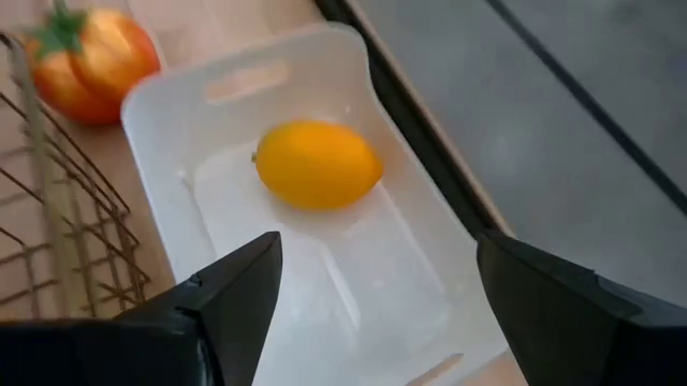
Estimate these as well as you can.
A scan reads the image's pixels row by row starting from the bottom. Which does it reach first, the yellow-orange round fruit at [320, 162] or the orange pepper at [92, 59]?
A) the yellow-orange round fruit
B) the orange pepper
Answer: A) the yellow-orange round fruit
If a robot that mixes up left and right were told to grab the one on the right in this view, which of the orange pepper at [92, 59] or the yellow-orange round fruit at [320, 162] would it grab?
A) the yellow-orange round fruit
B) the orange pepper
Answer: B) the orange pepper
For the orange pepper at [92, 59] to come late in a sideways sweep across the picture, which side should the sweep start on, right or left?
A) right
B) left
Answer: A) right
